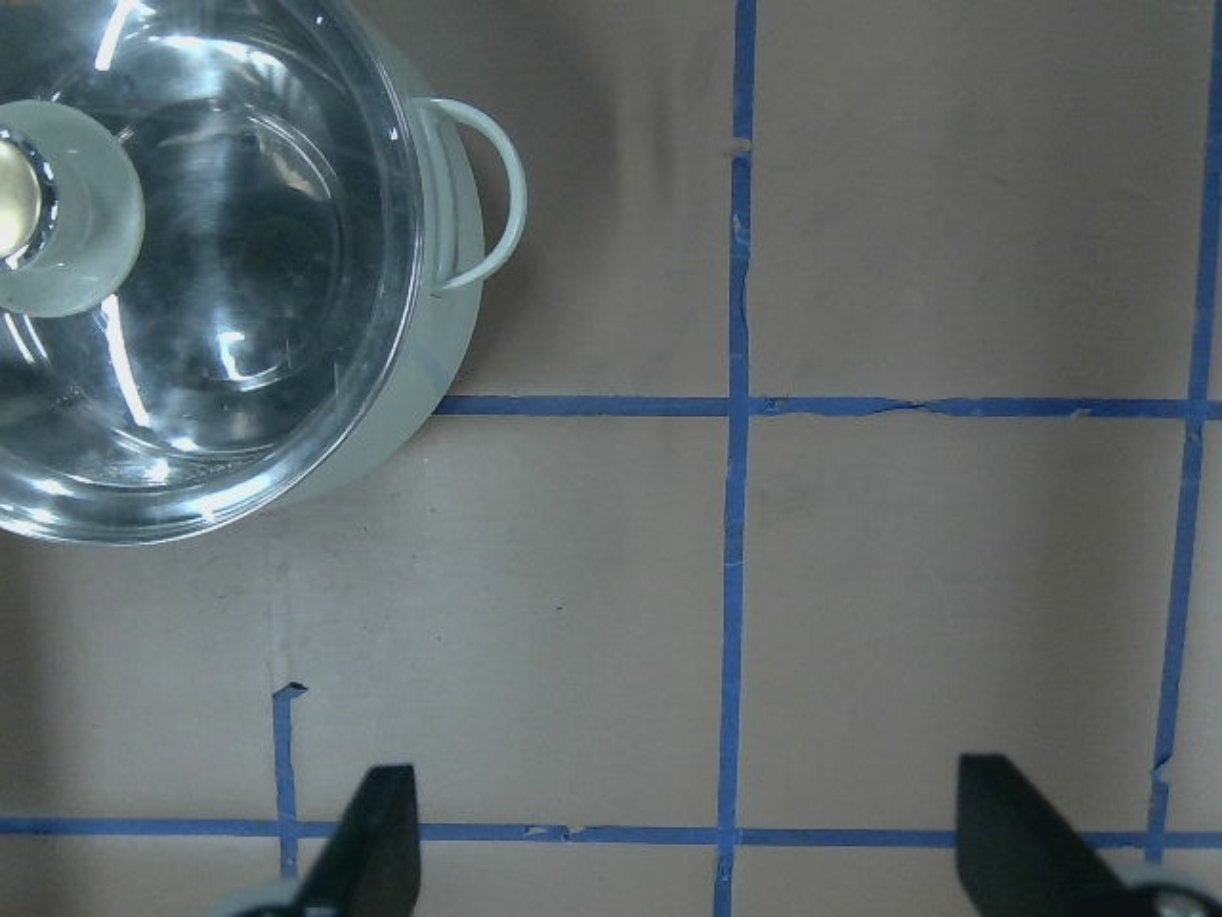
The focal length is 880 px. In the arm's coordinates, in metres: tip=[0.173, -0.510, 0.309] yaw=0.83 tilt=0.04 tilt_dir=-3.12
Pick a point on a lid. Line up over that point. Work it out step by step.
Lid: at (251, 251)
Where the gripper would land: (656, 531)
Offset right in the image ≈ -0.188 m
Offset up in the image ≈ 0.141 m
Image right, in the arm's axes = (cos(yaw), sin(yaw)) = (cos(0.83), sin(0.83)) = (0.675, 0.738)
Image up, in the arm's axes = (-sin(yaw), cos(yaw)) = (-0.738, 0.675)
Move = offset right * image right + offset up * image up = -0.188 * (0.675, 0.738) + 0.141 * (-0.738, 0.675) = (-0.231, -0.044) m
Goal = tip + move = (0.173, -0.510) + (-0.231, -0.044) = (-0.058, -0.554) m
Distance to move = sqrt((-0.231)^2 + (-0.044)^2) = 0.235 m
Lined up before moving (within 0.02 m)? 0.235 >= 0.02, so no
